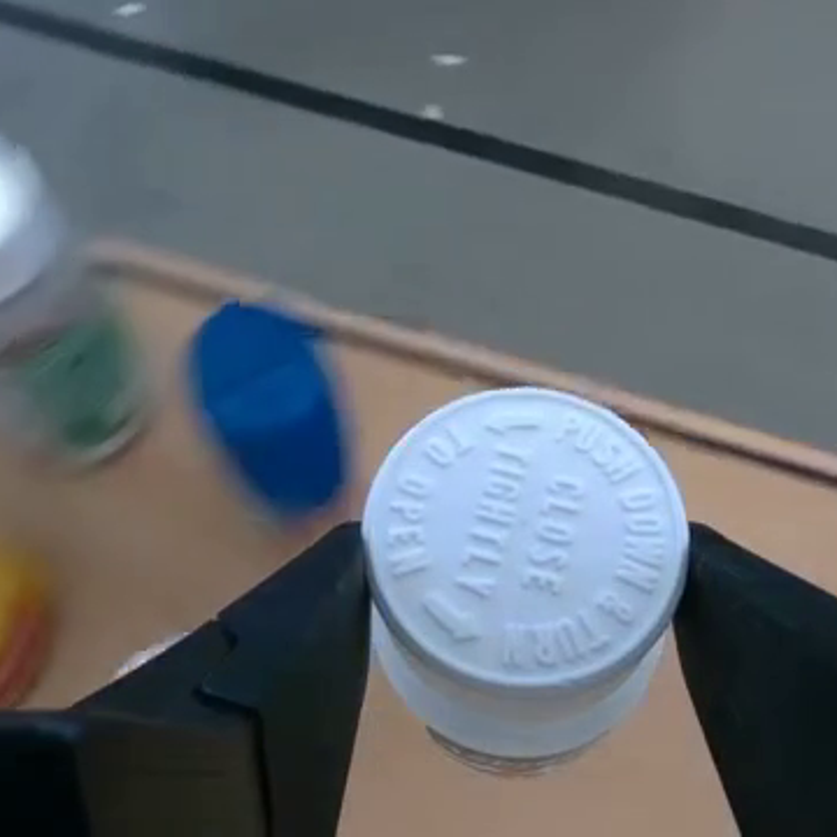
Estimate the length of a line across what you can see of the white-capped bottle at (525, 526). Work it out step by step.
Physical size ~ 5.6 cm
Edge pixels: (515, 390), (543, 763)
Apparent size = sqrt((543 - 515)**2 + (763 - 390)**2) = 374 px
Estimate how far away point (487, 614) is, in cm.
9.4
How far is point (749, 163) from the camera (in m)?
1.69
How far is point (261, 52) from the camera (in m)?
1.66
